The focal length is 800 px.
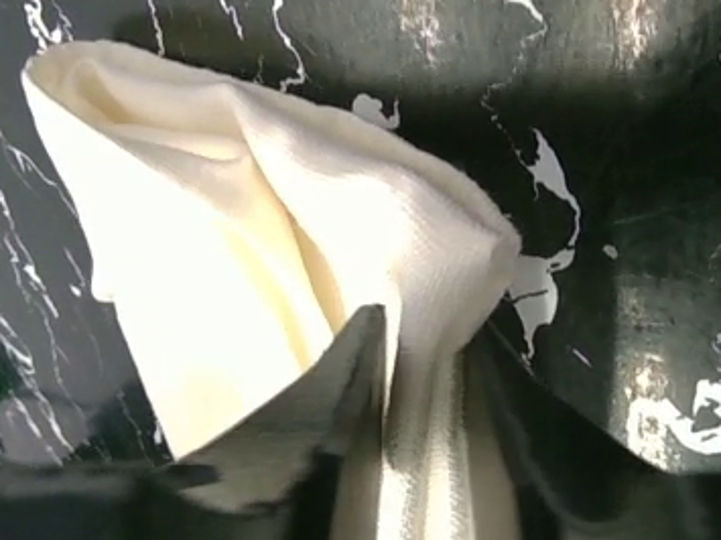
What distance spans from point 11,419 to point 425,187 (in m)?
0.419

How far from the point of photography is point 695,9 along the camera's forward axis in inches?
4.34

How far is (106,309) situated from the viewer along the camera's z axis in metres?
0.307

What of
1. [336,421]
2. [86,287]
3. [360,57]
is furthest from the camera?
[86,287]

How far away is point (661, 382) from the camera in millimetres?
154

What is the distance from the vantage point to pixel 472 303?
13.7 cm

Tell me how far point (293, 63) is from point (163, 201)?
0.050m

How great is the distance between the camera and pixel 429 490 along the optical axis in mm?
141

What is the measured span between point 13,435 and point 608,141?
471mm

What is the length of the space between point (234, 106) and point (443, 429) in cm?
8.3

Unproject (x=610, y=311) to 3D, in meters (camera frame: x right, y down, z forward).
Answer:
(0.049, 0.008, 0.152)

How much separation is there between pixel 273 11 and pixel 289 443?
10.6 centimetres

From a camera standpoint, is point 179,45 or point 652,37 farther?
point 179,45

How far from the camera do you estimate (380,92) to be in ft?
0.521

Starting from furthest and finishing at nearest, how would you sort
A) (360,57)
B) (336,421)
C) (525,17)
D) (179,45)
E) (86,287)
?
1. (86,287)
2. (179,45)
3. (360,57)
4. (525,17)
5. (336,421)

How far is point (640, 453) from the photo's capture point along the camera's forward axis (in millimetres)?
82

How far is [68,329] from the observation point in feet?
1.135

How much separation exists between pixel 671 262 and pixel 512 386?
0.046 m

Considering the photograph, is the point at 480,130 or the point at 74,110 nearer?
the point at 480,130

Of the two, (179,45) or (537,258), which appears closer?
(537,258)

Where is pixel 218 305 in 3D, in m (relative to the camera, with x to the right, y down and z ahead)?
(-0.037, 0.009, 0.213)

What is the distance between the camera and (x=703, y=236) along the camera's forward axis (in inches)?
5.12

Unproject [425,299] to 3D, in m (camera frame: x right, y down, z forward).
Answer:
(0.011, 0.005, 0.135)
